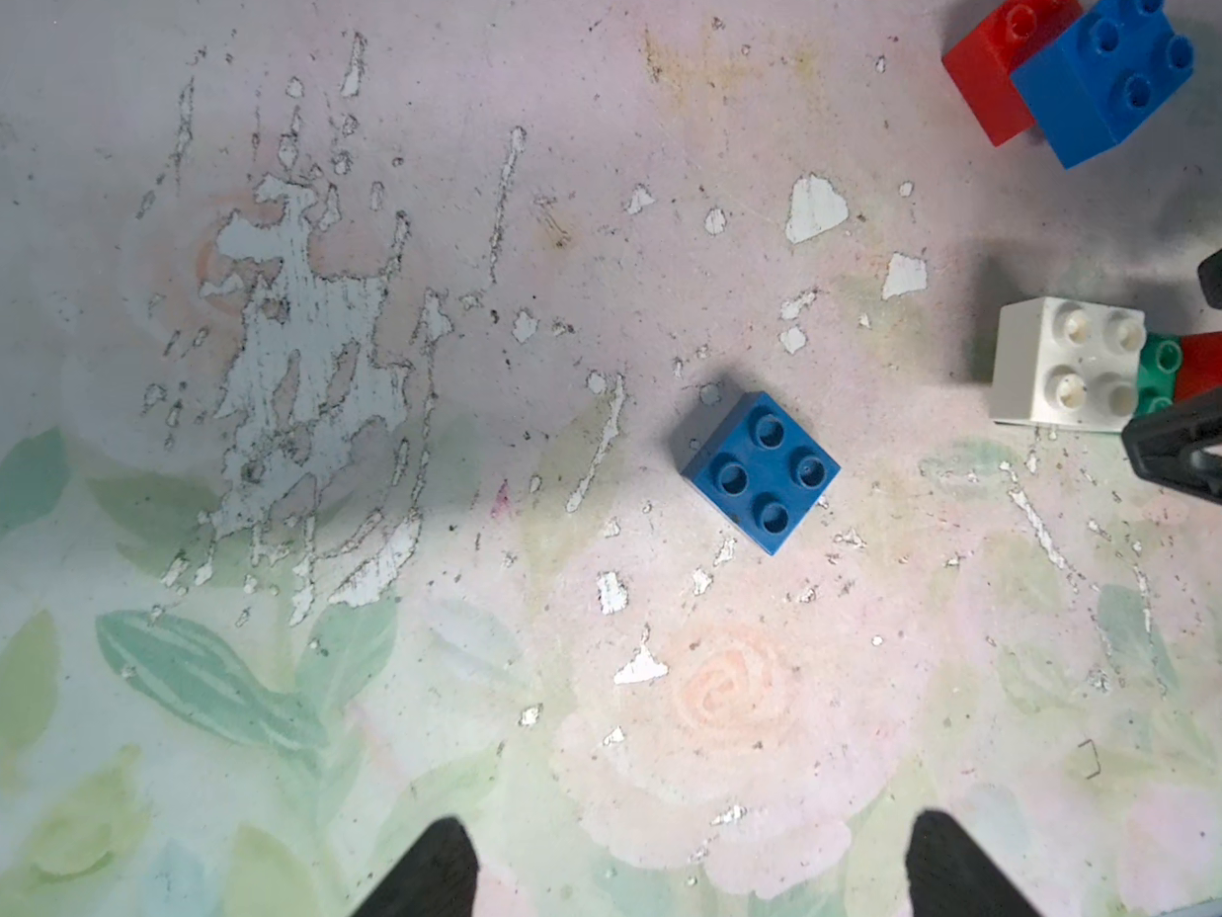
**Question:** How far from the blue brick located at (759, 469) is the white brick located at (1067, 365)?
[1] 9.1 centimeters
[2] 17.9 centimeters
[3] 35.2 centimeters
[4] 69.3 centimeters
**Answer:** 1

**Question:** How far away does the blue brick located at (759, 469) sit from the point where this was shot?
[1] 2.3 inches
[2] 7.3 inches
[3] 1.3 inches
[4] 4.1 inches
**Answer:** 2

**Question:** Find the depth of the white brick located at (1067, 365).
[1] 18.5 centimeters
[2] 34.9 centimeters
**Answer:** 1

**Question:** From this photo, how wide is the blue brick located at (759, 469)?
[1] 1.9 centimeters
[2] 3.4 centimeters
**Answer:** 2

